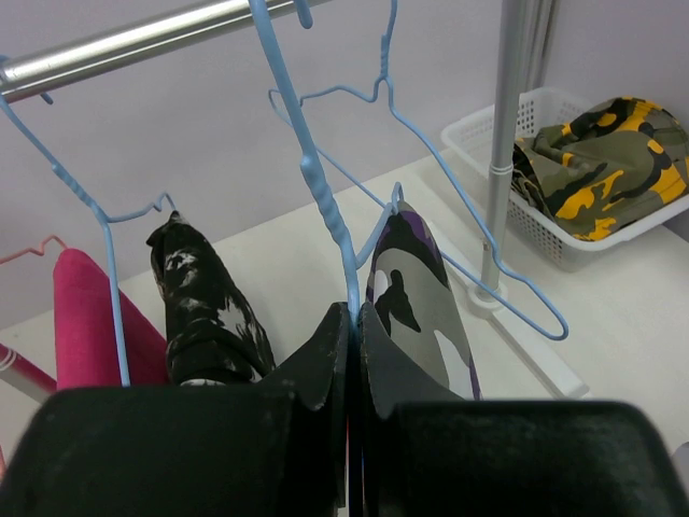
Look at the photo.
From this vantage point, how far off is point (x=5, y=218)?
61.3 centimeters

Can you tell how far point (x=549, y=16) is from the camera?
73.5 centimeters

Determine whether point (x=510, y=133) or point (x=450, y=191) is closer to the camera.
point (x=510, y=133)

What depth does the camera see point (x=630, y=64) at?
64.7 centimeters

Determine whether point (x=410, y=120) is located at a distance greater than 40 centimeters from the camera.
yes

Measure point (x=5, y=218) to point (x=450, y=191), straight line.
72.2 centimeters

How far away does point (x=396, y=43) sit from the point where this was shot?
68.2 centimeters

